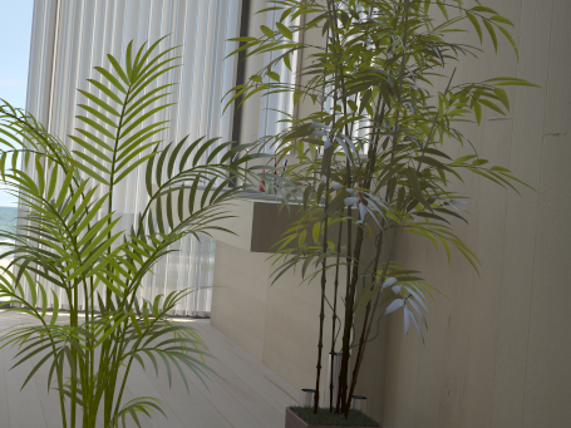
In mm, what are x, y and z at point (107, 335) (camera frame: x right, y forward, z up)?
(-416, 2582, -284)

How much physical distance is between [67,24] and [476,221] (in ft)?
11.2

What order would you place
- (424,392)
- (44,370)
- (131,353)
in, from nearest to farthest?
1. (131,353)
2. (424,392)
3. (44,370)

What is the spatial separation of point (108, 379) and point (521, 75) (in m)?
1.45

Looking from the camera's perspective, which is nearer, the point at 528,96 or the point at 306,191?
the point at 306,191

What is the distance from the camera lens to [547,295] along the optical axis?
2.98 meters

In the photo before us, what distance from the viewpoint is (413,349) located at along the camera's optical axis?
382 cm

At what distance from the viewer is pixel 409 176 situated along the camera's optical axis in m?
2.51

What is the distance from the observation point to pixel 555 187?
9.76ft

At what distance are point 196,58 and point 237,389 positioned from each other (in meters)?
2.47

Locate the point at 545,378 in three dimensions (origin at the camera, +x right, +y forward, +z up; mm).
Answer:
(669, 2970, -424)

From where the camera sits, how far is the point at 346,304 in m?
2.86

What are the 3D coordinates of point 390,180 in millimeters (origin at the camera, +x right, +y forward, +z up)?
(255, 2741, 84)

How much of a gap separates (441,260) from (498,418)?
618 millimetres

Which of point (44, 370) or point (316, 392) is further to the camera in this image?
point (44, 370)

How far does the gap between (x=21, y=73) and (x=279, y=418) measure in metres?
12.9

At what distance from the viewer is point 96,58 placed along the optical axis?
6183mm

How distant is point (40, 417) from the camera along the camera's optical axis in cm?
372

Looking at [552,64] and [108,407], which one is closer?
[108,407]

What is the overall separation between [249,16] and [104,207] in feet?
4.61

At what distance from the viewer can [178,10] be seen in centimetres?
632

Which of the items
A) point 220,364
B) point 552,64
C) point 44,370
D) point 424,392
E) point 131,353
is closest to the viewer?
point 131,353

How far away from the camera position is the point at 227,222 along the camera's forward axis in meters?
4.27
